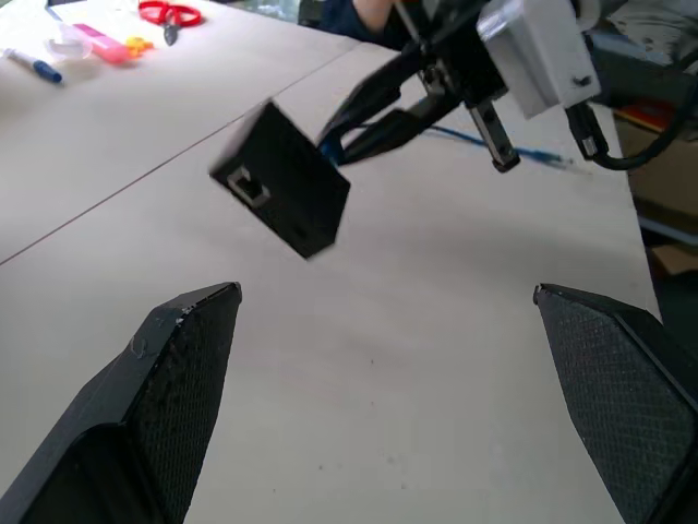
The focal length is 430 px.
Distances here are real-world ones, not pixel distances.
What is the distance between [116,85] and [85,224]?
237 millimetres

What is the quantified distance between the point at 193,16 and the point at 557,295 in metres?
0.73

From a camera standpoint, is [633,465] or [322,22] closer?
[633,465]

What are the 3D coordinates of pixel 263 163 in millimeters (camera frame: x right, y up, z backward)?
(-34, 40, -170)

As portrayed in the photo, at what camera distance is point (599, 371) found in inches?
3.03

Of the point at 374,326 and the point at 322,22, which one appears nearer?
the point at 374,326

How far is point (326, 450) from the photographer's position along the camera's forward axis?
19.3cm

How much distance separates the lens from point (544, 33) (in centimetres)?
14.9

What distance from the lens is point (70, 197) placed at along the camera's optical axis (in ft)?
1.01

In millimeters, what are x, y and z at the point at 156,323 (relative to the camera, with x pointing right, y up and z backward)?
(-33, -10, -73)

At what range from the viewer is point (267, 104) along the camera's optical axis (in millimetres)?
184

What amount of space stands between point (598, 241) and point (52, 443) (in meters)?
0.39

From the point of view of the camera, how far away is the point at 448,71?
0.662ft

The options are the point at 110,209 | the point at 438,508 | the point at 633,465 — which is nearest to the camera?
the point at 633,465

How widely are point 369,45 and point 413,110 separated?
21.93 inches

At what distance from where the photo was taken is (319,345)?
0.23 m

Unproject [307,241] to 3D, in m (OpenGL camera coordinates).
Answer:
(-0.019, 0.010, -0.190)

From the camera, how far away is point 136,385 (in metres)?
0.06

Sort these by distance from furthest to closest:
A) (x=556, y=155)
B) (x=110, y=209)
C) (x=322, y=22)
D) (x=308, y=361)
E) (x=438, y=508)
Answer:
(x=322, y=22) → (x=556, y=155) → (x=110, y=209) → (x=308, y=361) → (x=438, y=508)

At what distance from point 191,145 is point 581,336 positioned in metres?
0.37

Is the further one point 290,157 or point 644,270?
point 644,270

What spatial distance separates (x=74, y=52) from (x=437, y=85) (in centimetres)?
45.0

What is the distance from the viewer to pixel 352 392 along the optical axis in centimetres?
21.7
